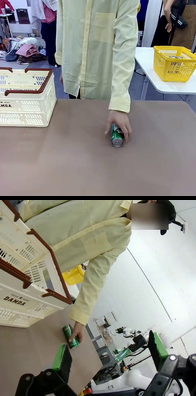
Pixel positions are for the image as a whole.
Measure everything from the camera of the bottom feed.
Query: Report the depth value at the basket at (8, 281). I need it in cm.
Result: 23.5 centimeters.
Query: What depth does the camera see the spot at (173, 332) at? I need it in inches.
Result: Looks like 161.0 inches.
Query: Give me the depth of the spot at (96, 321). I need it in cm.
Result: 282.7 centimeters, roughly.
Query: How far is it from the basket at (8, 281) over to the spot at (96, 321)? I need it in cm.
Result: I'd say 264.1 centimeters.
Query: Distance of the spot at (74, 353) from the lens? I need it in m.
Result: Depth: 0.786 meters.
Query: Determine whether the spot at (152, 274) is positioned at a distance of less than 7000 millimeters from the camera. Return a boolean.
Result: true
